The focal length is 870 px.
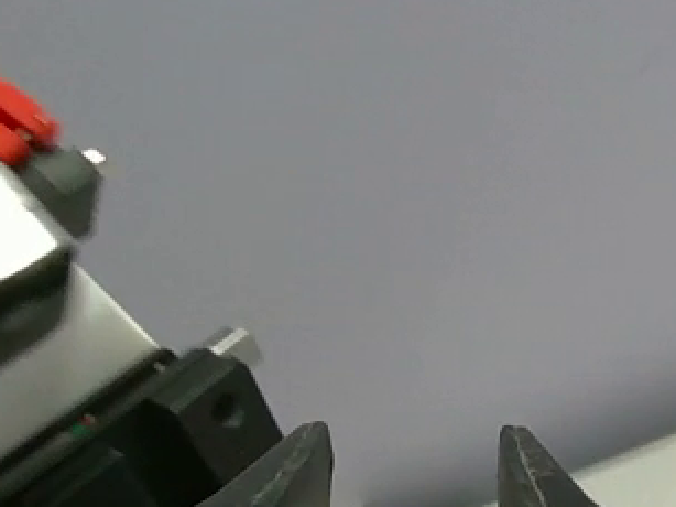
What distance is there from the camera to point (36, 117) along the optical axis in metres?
0.185

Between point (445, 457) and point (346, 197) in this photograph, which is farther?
point (445, 457)

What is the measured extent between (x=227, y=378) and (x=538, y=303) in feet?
1.522

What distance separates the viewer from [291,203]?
22.64 inches

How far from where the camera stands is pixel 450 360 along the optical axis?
647 mm

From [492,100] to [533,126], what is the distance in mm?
34

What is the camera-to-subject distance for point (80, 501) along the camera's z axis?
17.3 cm

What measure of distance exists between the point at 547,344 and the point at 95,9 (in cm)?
37.9

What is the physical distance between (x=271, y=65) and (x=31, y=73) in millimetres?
136

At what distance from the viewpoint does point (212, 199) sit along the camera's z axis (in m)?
0.572

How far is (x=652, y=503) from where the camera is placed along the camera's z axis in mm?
615

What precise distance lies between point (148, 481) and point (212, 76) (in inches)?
14.97

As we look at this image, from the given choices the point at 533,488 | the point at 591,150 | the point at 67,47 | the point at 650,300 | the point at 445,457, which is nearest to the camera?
the point at 533,488

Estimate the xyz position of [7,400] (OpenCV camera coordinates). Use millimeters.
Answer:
(-69, 31, 188)

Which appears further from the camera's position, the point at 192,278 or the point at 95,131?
the point at 192,278

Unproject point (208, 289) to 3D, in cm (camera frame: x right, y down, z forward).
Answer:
(-8.7, 2.6, 60.3)

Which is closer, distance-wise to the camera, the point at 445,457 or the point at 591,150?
the point at 591,150

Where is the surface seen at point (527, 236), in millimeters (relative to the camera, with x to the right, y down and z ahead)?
(132, -11, 597)

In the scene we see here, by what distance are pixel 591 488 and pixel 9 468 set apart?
0.556 m

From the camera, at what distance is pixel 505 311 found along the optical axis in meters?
0.628

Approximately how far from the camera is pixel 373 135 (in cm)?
55.5

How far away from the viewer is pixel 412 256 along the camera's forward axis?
60.1 cm

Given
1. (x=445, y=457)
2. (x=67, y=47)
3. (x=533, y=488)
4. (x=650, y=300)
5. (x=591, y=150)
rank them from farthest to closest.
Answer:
(x=445, y=457) > (x=650, y=300) > (x=591, y=150) > (x=67, y=47) > (x=533, y=488)
